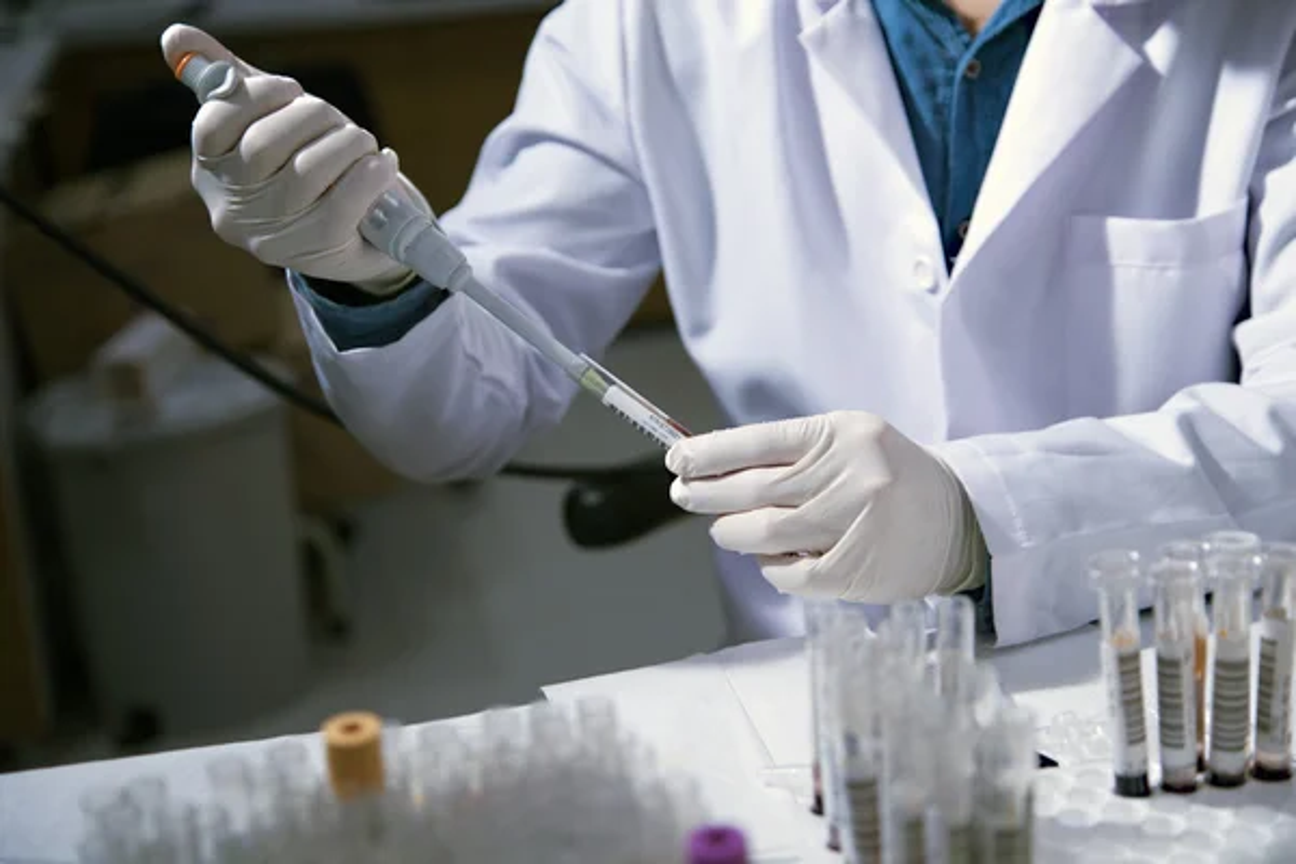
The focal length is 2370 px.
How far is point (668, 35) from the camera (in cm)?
123.7
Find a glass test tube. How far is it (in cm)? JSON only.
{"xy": [837, 700], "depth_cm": 84.8}
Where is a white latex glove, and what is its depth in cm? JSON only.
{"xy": [834, 508], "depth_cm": 102.3}
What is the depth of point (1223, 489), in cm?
105.8
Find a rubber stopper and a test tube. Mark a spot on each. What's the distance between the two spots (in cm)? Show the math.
Rubber stopper: at (355, 752), depth ≈ 82.6 cm
Test tube: at (1122, 664), depth ≈ 88.9 cm
Offset in the image plane ≈ 28.0 cm
Depth offset = 88.9 - 82.6 = 6.3 cm
Distance = √(offset in the image plane² + depth offset²) = √(28.0² + 6.3²) = 28.7 cm
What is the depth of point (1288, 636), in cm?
89.1
